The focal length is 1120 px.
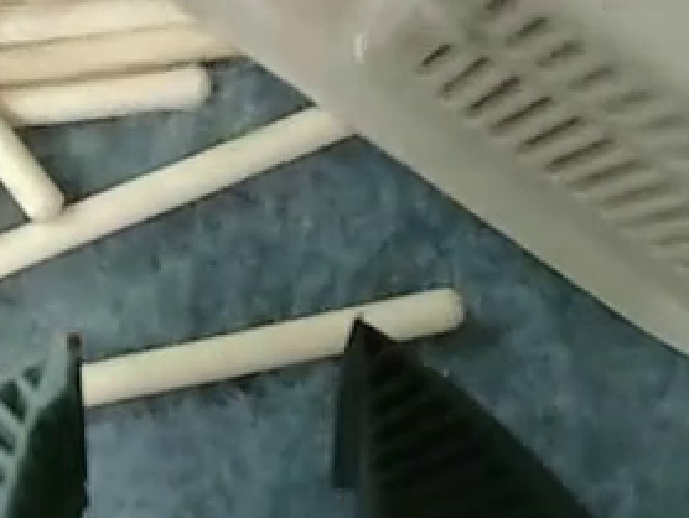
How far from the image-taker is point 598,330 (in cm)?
15.6

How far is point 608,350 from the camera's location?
6.13 inches

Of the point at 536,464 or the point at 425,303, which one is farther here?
the point at 425,303

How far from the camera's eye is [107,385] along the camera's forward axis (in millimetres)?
148

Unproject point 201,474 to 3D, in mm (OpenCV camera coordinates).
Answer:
(-19, 29, 151)

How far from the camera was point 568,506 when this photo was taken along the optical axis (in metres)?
0.101

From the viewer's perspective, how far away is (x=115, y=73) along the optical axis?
0.510ft

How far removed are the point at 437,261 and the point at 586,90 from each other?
4.5 cm

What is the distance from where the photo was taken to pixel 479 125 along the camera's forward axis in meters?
0.142

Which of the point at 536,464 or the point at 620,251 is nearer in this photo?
the point at 536,464

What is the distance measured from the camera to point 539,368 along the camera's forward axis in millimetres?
155

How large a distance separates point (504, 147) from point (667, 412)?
4.2 cm

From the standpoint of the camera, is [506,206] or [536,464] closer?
[536,464]

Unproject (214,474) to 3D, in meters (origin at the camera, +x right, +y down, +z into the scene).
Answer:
(-0.017, 0.029, 0.151)

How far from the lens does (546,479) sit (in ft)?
0.343

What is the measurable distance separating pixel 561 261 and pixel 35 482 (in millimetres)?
79

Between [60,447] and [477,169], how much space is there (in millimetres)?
67

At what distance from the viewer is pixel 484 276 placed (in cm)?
15.6

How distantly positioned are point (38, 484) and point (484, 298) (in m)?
0.073

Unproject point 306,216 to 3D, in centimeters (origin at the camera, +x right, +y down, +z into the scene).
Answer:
(-0.5, -0.6, 15.6)

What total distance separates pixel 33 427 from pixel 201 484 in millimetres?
47
